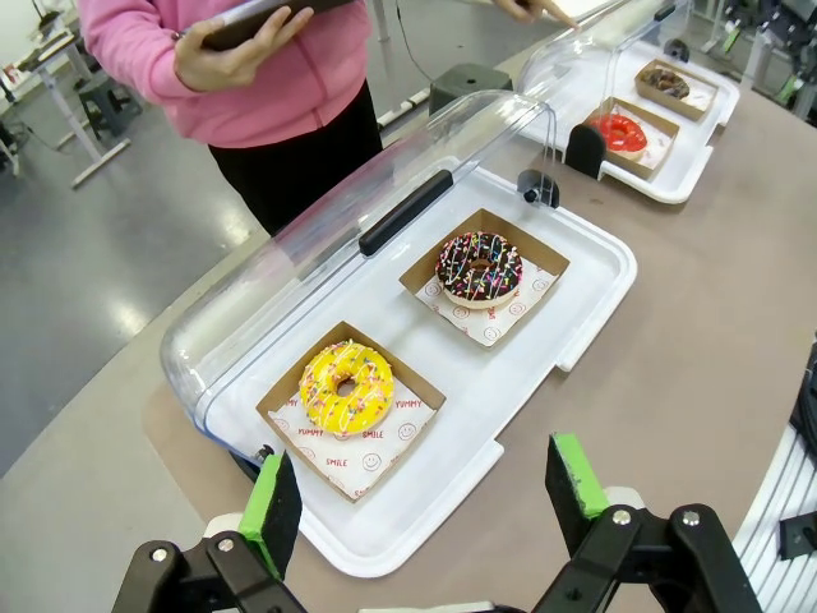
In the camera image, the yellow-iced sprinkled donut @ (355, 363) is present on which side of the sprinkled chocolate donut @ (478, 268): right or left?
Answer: left
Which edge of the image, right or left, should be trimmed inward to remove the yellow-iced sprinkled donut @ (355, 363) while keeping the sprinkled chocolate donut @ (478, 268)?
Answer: left
